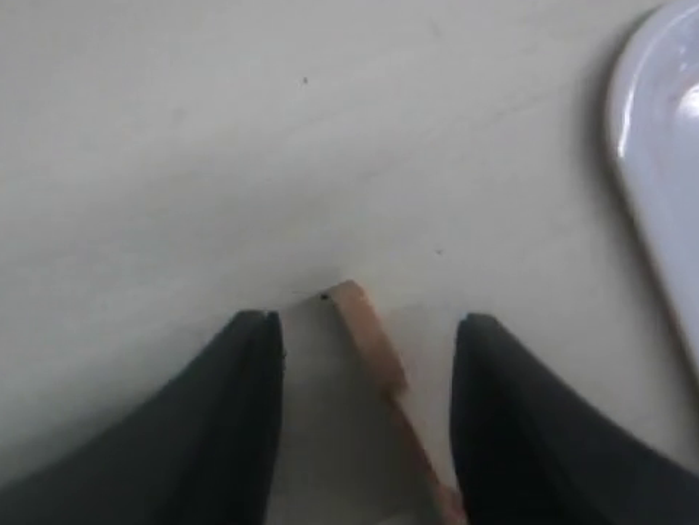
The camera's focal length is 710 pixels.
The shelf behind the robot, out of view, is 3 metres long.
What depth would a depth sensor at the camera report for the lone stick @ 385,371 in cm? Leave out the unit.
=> 14.8
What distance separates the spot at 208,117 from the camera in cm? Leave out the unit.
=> 15.2
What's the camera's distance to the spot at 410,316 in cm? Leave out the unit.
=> 15.6
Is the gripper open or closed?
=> Open
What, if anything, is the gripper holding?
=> Nothing that can be seen
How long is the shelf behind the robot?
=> 3 metres
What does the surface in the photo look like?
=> It is a pale, off-white surface with a few small dark specks.
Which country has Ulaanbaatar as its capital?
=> Ulaanbaatar is the capital of Mongolia.
